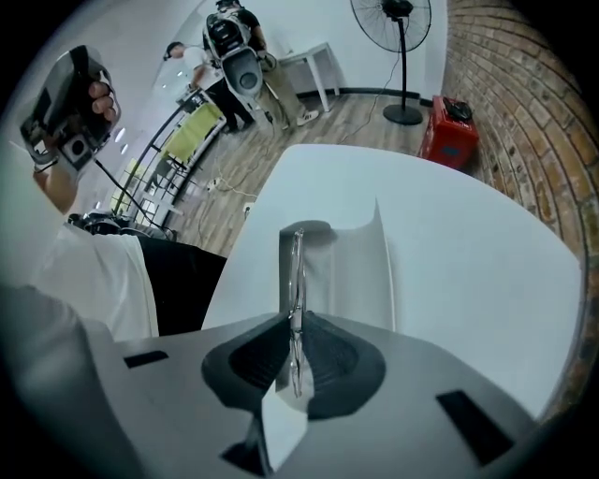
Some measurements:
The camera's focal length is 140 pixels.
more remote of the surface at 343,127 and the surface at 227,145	surface at 227,145
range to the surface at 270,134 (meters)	1.40
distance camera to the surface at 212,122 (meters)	1.66
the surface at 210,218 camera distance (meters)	1.36
